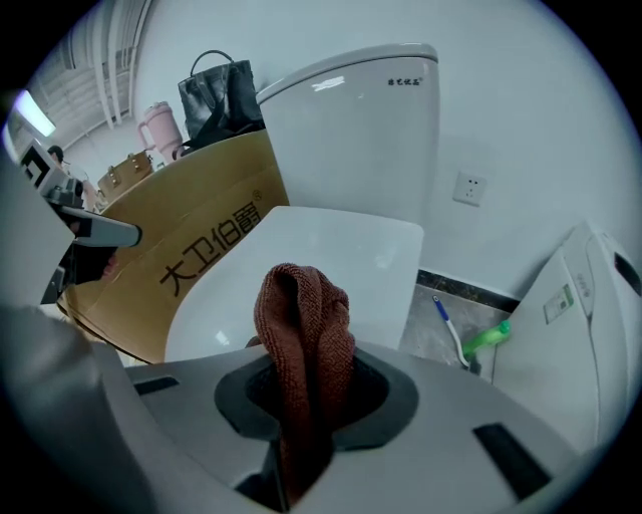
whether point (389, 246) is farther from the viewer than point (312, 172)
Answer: no
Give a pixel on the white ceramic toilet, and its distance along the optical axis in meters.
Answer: (331, 252), 0.239 m
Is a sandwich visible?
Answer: no
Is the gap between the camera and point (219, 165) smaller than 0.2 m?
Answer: no
